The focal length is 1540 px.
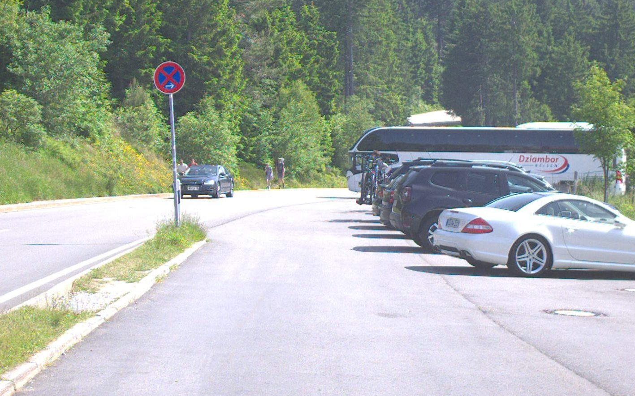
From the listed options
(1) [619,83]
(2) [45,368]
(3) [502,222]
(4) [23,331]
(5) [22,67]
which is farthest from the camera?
(5) [22,67]

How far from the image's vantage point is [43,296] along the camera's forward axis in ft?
56.4

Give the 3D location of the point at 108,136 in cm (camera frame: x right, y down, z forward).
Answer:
(-1037, -305, 7600)

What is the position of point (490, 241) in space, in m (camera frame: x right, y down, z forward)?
(2.59, 0.65, 23.17)

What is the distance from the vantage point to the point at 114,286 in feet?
61.4

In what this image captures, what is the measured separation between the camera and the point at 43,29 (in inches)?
2755

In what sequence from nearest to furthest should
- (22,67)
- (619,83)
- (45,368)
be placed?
(45,368), (619,83), (22,67)

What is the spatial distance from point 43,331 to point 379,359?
2.80 m

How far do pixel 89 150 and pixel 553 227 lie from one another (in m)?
48.1

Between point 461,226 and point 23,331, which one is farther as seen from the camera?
point 461,226

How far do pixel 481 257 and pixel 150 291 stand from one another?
6.77m

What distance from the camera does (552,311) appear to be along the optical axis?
1762 cm

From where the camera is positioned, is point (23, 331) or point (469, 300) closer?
point (23, 331)

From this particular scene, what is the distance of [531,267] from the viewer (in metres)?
23.4

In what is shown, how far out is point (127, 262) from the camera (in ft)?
72.2

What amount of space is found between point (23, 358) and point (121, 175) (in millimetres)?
58747

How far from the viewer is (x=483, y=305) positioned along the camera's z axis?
18.0 metres

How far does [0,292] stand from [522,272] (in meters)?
9.44

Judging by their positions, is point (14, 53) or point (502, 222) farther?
point (14, 53)

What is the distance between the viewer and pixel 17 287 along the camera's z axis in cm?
1833

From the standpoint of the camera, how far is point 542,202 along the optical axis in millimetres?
23533

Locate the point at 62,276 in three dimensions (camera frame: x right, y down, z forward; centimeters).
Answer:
(-329, 101, 1982)

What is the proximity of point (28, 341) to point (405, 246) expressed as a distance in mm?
17198
